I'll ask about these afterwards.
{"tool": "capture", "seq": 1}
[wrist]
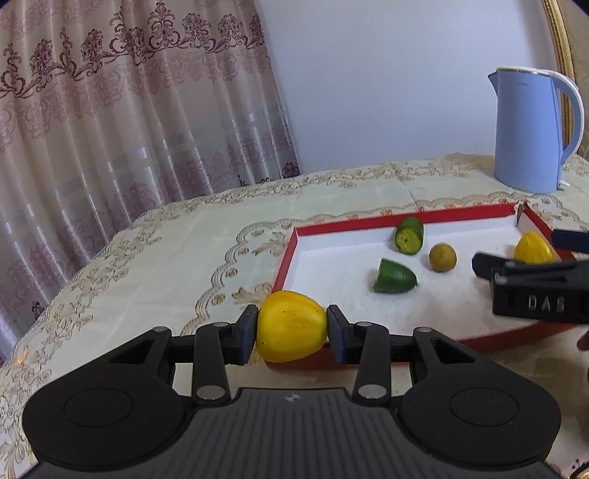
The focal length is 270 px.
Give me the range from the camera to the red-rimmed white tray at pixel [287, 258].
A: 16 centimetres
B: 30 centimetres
B: 30 centimetres

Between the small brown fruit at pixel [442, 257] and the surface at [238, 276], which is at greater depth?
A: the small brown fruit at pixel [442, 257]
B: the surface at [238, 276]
B: the surface at [238, 276]

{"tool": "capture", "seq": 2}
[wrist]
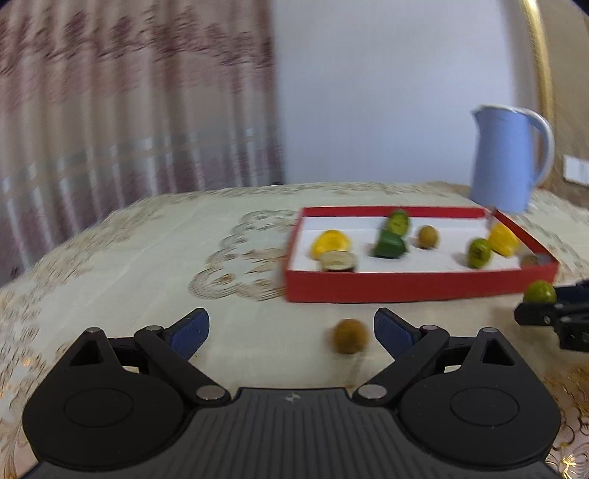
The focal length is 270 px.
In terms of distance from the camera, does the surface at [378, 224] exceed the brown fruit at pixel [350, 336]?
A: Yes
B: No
A: Yes

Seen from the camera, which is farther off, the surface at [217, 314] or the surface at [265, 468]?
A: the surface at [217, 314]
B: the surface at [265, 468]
A: the surface at [217, 314]

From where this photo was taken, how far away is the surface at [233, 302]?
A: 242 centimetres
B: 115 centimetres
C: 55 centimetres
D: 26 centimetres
D: 26 centimetres

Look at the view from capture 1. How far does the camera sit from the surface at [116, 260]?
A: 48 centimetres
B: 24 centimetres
A: 48 centimetres

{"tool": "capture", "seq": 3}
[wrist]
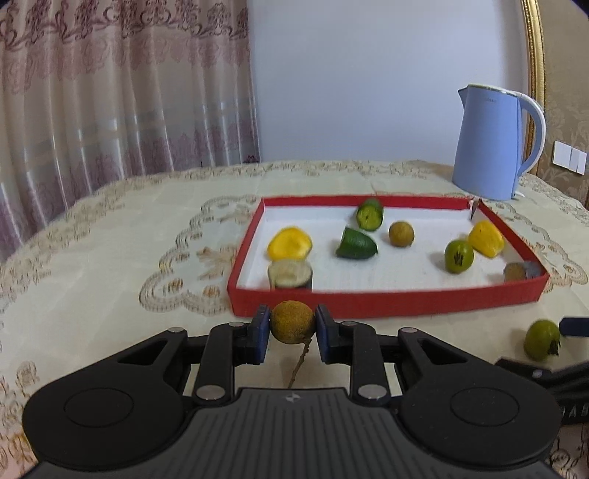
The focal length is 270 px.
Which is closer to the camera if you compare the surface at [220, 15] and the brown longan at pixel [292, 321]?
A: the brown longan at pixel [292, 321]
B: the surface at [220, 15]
A: the brown longan at pixel [292, 321]

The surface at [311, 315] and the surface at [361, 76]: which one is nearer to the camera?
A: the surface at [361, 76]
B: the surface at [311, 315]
B: the surface at [311, 315]

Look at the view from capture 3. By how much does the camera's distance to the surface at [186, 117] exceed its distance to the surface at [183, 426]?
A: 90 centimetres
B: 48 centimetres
A: 90 centimetres

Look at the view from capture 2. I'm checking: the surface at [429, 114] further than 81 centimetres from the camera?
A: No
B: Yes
B: Yes

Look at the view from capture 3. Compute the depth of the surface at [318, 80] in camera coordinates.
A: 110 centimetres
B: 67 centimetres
A: 110 centimetres

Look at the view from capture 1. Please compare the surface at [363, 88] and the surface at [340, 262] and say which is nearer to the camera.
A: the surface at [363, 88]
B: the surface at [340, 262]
B: the surface at [340, 262]

